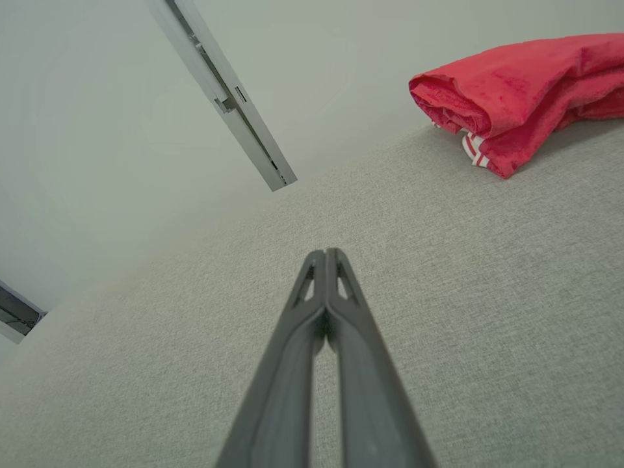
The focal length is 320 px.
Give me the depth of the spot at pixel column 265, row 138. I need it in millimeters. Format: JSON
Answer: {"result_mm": 767}
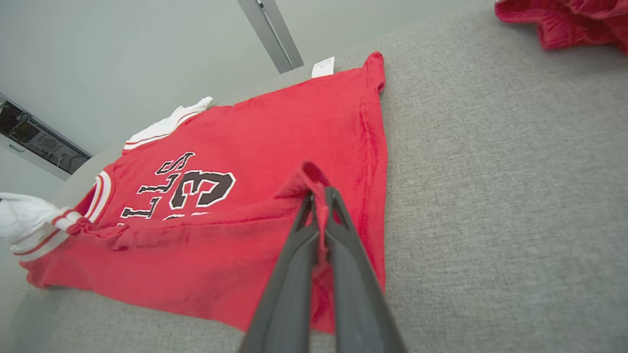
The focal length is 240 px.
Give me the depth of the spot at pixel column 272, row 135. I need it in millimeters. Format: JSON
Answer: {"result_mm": 246}
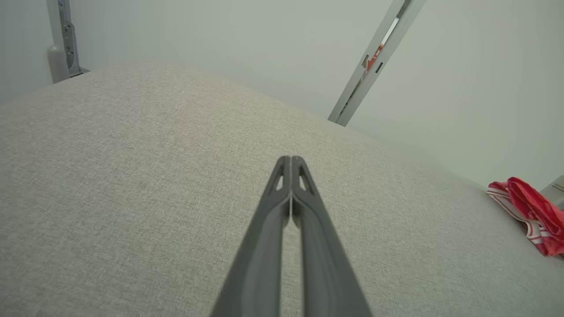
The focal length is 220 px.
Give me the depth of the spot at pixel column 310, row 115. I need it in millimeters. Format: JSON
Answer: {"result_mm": 472}
